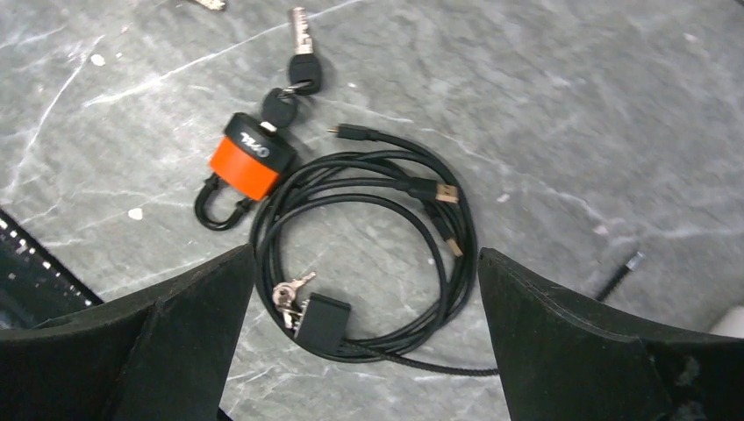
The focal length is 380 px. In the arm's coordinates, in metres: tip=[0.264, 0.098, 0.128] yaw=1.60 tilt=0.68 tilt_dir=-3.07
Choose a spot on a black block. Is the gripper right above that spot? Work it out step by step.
Black block: at (322, 322)
Spot straight below the gripper: (377, 207)
Gap right in the picture ≈ -0.038 m
Gap up in the picture ≈ -0.080 m
Picture right, in the arm's axes = (cos(yaw), sin(yaw)) = (cos(1.60), sin(1.60)) = (-0.029, 1.000)
Picture up, in the arm's axes = (-sin(yaw), cos(yaw)) = (-1.000, -0.029)
Move = gap right × picture right + gap up × picture up = -0.038 × (-0.029, 1.000) + (-0.080) × (-1.000, -0.029) = (0.081, -0.036) m
Goal = tip + move = (0.264, 0.098) + (0.081, -0.036) = (0.345, 0.062) m
Length of the move = √(0.081² + (-0.036)²) = 0.089 m
Lined up (within 0.02 m)? 0.089 ≥ 0.02, so no
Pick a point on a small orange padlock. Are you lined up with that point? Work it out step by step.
Small orange padlock: at (253, 162)
Spot straight below the gripper: (377, 207)
Gap right in the picture ≈ -0.078 m
Gap up in the picture ≈ 0.030 m
Picture right, in the arm's axes = (cos(yaw), sin(yaw)) = (cos(1.60), sin(1.60)) = (-0.029, 1.000)
Picture up, in the arm's axes = (-sin(yaw), cos(yaw)) = (-1.000, -0.029)
Move = gap right × picture right + gap up × picture up = -0.078 × (-0.029, 1.000) + 0.030 × (-1.000, -0.029) = (-0.028, -0.079) m
Goal = tip + move = (0.264, 0.098) + (-0.028, -0.079) = (0.236, 0.019) m
Length of the move = √((-0.028)² + (-0.079)²) = 0.084 m
Lined up (within 0.02 m)? 0.084 ≥ 0.02, so no
